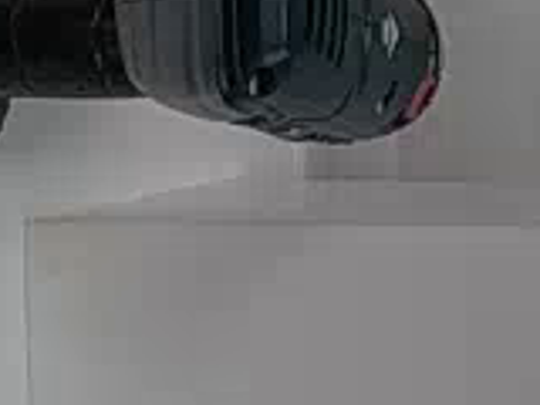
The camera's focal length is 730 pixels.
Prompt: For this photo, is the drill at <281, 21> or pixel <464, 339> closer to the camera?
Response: drill at <281, 21>

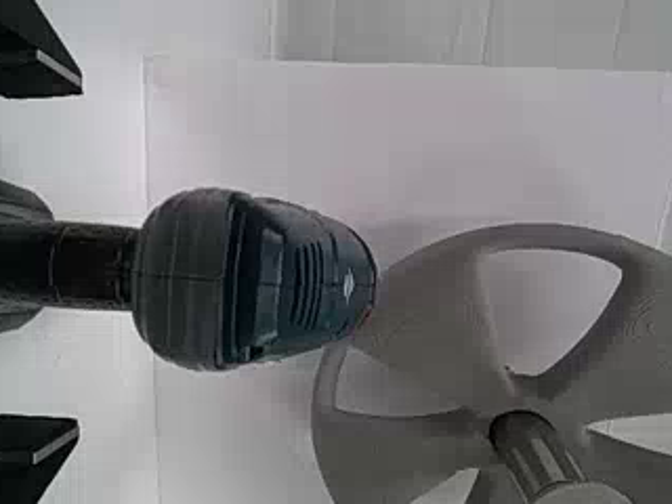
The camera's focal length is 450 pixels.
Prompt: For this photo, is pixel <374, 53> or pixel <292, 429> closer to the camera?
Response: pixel <292, 429>

